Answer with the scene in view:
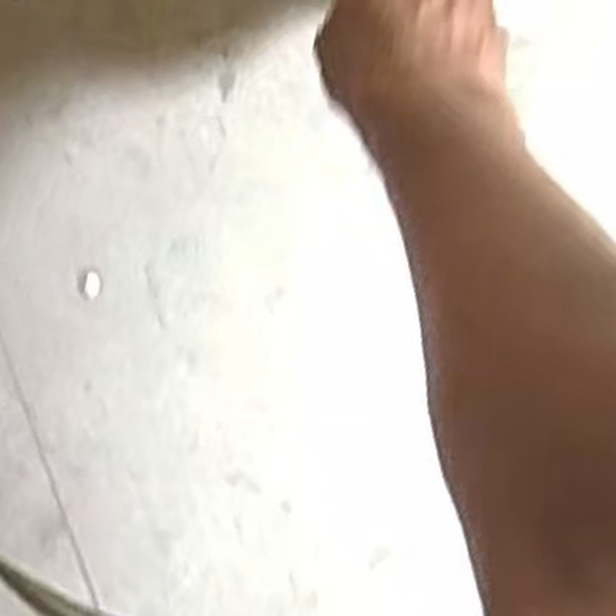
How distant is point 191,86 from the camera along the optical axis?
0.664 m

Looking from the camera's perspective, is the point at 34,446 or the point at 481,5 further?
the point at 34,446

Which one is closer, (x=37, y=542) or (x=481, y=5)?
(x=481, y=5)

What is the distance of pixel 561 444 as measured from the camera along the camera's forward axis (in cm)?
30.6

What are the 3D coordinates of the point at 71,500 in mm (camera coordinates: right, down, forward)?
(-142, 115, 700)

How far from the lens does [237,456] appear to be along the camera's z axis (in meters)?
0.702

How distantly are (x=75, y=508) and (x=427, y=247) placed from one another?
38.5cm

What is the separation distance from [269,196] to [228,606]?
25.1 centimetres

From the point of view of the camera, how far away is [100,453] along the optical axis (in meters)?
0.695

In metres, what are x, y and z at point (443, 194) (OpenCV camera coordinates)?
(0.046, -0.039, 0.388)

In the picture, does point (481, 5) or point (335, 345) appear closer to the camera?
point (481, 5)

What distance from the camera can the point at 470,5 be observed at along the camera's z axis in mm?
512

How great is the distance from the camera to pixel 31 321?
2.240 ft

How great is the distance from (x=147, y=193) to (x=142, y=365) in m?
0.103

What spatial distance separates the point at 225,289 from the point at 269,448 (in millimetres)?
101

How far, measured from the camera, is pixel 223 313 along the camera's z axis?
68.6 cm

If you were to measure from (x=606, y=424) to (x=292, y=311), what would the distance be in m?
0.402

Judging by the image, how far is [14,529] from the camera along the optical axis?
70.2cm

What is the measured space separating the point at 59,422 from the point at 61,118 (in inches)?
7.16

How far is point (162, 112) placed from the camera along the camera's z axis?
665 millimetres

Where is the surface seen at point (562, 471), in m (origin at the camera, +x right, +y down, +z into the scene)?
(0.066, 0.042, 0.301)
